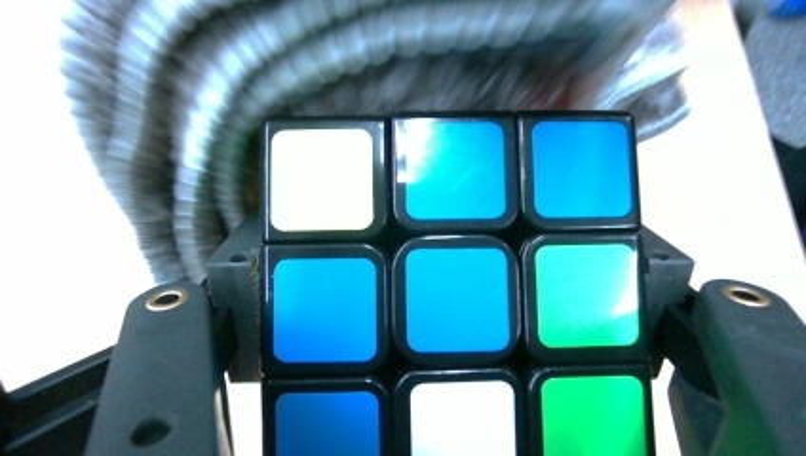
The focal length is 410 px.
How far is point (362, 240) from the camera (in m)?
0.072
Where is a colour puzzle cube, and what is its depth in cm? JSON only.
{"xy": [455, 342], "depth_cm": 7.2}
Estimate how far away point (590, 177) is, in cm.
7.1
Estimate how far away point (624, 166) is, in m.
0.073
